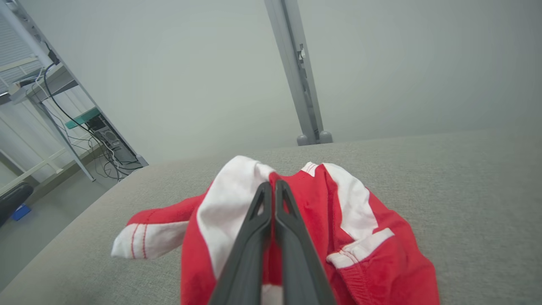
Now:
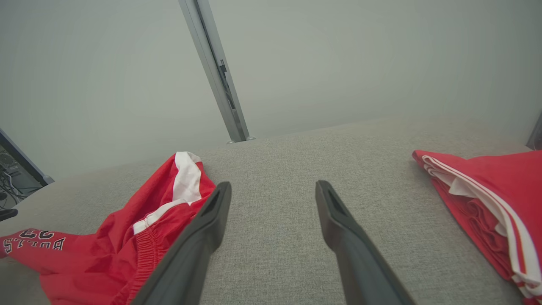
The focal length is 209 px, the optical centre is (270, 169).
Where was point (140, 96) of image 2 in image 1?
[216, 87]
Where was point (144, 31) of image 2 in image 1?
[221, 19]
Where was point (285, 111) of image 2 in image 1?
[372, 104]
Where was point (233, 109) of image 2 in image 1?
[309, 100]
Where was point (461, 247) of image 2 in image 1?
out of view
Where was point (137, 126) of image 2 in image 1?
[213, 116]
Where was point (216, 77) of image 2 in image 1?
[293, 65]
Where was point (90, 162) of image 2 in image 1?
[173, 146]
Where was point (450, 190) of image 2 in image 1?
out of view
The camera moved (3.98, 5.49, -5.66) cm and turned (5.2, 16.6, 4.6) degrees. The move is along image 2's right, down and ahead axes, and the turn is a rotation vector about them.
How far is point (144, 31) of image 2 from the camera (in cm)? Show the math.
Match in image 1: (221, 19)
Lens distortion: small
With the camera's turn undone = (221, 19) rotated by (-5.2, -16.6, -4.6) degrees = (143, 37)
Parallax in y = 37 - 31 = 6 px, too small to triangulate
Depth by eye: about 58.5 cm
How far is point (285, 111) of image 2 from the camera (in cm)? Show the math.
Match in image 1: (372, 104)
Lens distortion: small
With the camera's turn undone = (372, 104) rotated by (-5.2, -16.6, -4.6) degrees = (299, 124)
Parallax in x = 299 - 285 = 14 px
Pixels from centre = 299 - 270 = 29 px
Depth = (focal length * move right - pixels from centre * move ahead) / parallax = (209 * 3.98 - 29 * (-5.66)) / 14 = (831.82 - (-164.14)) / 14 = 995.96 / 14 = 71.1 cm
